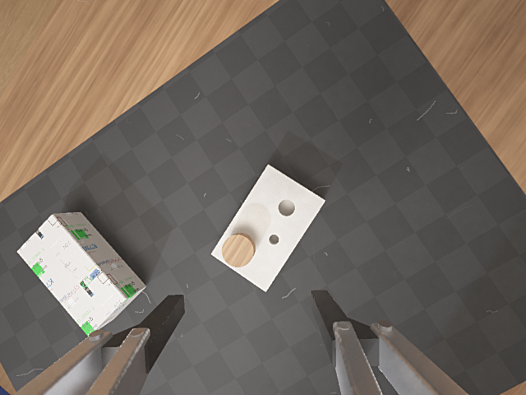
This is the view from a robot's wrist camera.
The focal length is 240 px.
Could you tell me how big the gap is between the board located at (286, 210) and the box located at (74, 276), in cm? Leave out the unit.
8
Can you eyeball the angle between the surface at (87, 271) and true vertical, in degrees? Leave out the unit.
90
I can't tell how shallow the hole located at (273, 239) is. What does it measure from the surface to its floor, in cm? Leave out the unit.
1
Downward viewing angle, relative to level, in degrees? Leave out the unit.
84
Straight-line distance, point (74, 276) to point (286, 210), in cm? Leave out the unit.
21
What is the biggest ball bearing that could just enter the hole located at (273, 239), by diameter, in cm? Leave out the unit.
1
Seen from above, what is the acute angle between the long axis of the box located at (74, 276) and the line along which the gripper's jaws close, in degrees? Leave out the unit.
48
